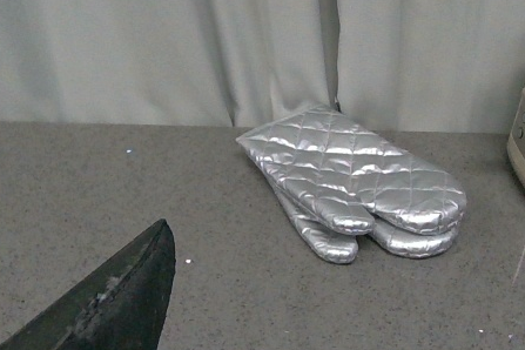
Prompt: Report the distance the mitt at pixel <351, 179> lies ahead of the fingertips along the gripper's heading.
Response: 36.8 centimeters.

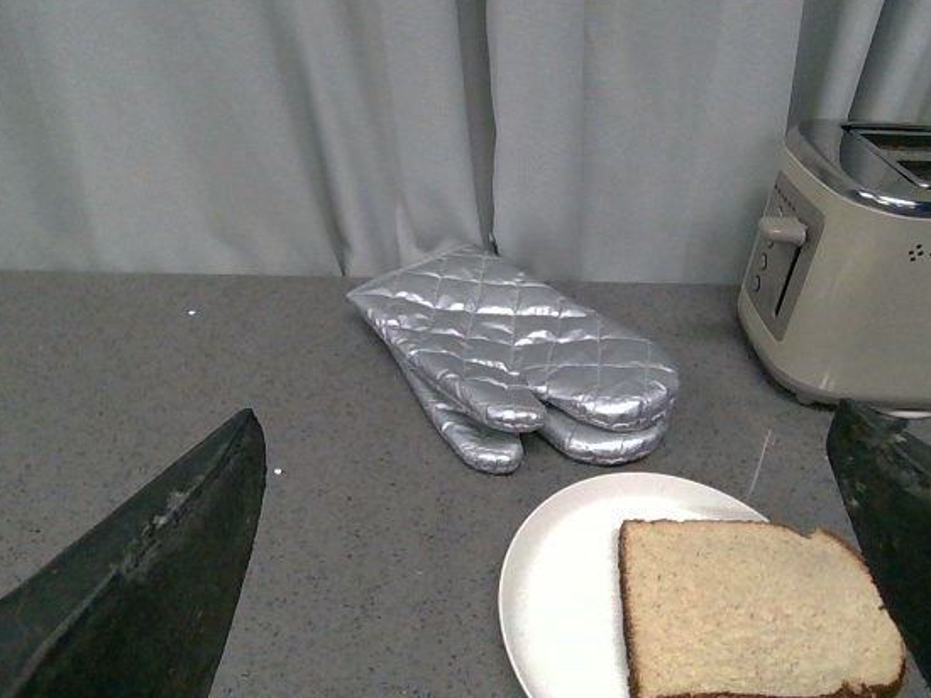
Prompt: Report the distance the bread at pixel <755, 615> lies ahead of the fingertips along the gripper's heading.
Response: 15.0 centimeters.

